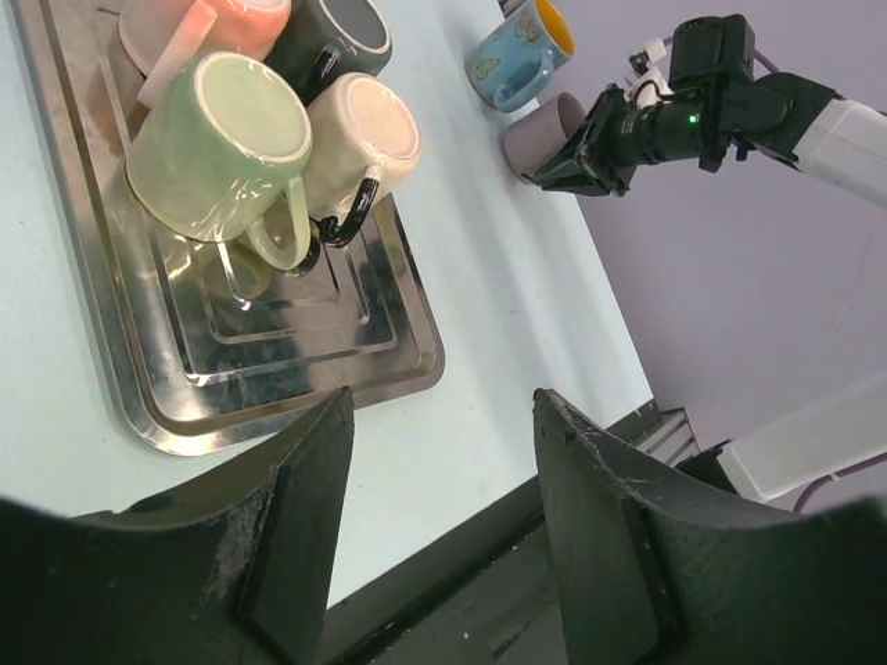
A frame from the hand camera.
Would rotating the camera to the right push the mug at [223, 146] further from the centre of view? yes
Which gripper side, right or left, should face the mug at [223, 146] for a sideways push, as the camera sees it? left
